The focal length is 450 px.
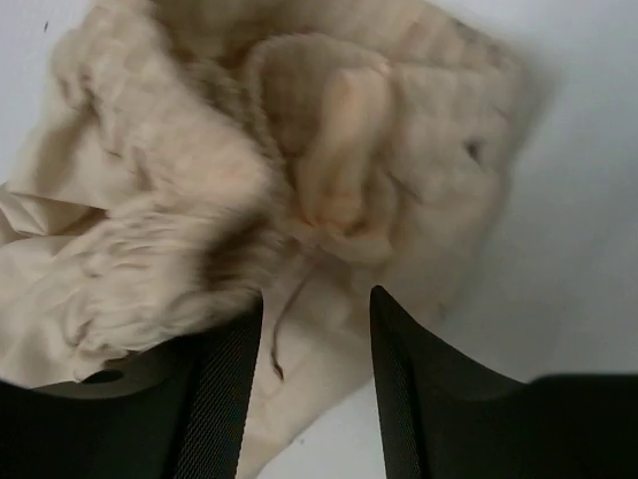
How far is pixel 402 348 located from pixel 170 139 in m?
0.08

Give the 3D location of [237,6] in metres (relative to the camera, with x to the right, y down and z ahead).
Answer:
(-0.027, -0.077, 0.149)

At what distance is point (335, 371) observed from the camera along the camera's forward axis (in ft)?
0.59

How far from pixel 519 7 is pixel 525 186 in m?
0.06

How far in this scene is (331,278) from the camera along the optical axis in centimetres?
17.0

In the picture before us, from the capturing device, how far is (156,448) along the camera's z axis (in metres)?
0.07

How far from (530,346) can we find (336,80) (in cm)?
11.7

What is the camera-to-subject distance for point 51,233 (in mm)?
164

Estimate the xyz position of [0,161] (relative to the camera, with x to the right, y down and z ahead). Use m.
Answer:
(-0.165, -0.040, 0.236)

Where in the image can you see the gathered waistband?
[310,137]

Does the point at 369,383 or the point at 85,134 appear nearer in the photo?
the point at 85,134

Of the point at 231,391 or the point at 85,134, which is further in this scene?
the point at 85,134

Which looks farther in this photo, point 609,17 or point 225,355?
point 609,17

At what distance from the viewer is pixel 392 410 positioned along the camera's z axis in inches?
3.97

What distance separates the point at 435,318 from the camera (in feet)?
0.56

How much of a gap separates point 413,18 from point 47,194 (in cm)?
13.6

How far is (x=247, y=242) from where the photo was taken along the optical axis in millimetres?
119

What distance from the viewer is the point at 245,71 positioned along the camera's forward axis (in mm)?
146
